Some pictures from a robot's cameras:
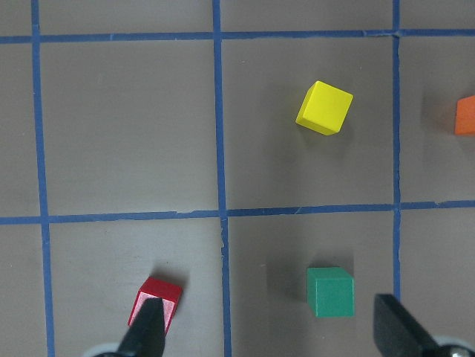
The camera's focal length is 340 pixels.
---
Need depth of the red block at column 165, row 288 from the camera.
Depth: 46 cm.
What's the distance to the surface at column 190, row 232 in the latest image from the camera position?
The surface at column 190, row 232 in the latest image sits about 47 cm away.
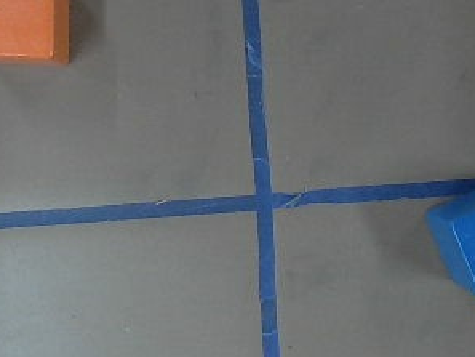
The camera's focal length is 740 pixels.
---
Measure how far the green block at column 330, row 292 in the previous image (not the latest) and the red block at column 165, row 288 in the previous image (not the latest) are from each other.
Straight line: 22 cm.
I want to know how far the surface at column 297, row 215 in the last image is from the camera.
About 47 cm.
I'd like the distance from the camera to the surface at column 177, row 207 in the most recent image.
It's 46 cm away.
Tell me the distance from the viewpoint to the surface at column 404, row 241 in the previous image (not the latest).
Looks like 48 cm.
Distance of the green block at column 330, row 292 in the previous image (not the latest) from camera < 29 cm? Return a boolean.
False
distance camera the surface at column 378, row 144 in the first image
The camera is 48 cm from the surface at column 378, row 144 in the first image.
